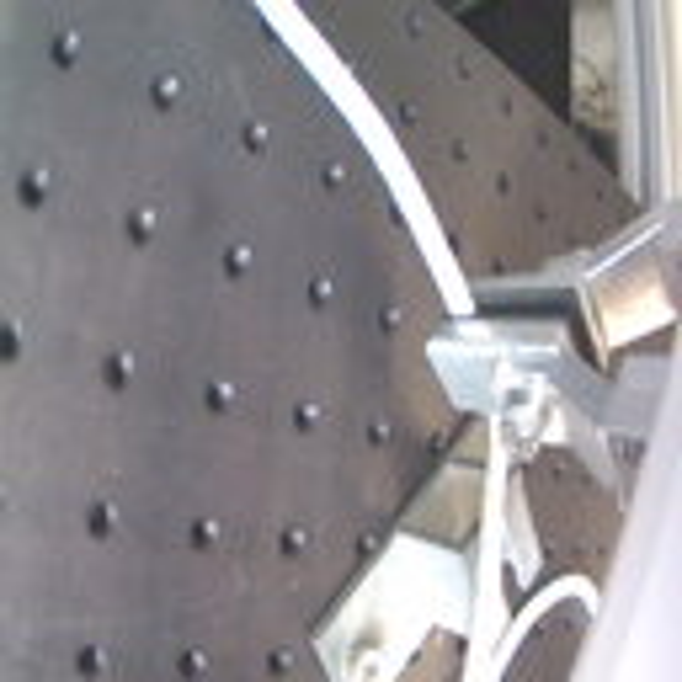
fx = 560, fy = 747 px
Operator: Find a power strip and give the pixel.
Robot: no power strip in this image
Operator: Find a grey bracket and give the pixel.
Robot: [428, 583]
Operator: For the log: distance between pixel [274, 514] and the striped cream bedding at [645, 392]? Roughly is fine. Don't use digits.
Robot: not visible
